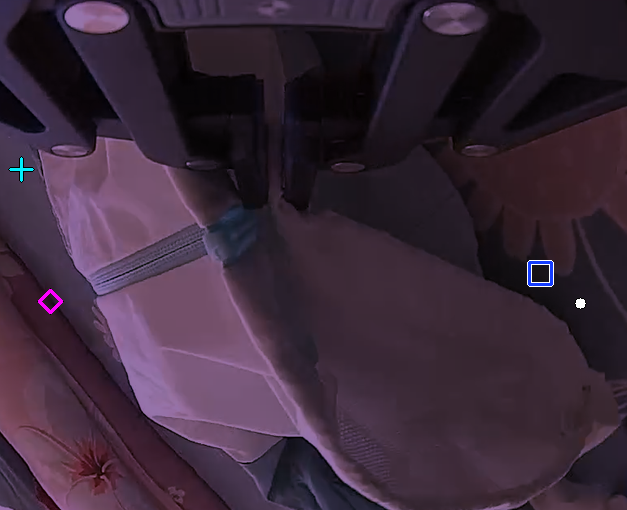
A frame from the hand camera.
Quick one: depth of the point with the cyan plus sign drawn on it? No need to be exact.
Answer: The camera sees the point with the cyan plus sign drawn on it at a depth of 26 inches.
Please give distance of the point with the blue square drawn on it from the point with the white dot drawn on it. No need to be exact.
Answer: A string stretched from the point with the blue square drawn on it to the point with the white dot drawn on it would measure 1 inch.
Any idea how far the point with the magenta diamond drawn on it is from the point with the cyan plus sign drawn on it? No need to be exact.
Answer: The distance separating the point with the magenta diamond drawn on it and the point with the cyan plus sign drawn on it is roughly 12 inches.
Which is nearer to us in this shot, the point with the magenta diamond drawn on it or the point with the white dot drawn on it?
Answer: Of the point with the magenta diamond drawn on it and the point with the white dot drawn on it, nearest the camera position is the point with the white dot drawn on it.
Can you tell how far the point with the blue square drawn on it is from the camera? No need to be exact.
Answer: The camera's distance to the point with the blue square drawn on it comes out to 12 inches.
